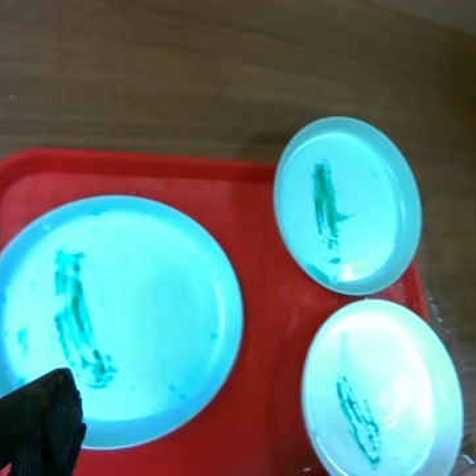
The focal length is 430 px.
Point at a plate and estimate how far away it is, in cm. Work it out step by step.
Position in the image: (111, 298)
Opposite edges: (2, 253), (223, 382)
Apparent size = √((223 - 2)² + (382 - 253)²) = 256 px
Physical size ≈ 18.8 cm
Distance from the camera = focal length · physical size / apparent size = 430 · 18.8 / 256 = 31.6 cm
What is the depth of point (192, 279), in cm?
36.7
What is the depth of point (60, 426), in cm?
8.8
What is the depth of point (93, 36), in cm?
38.4
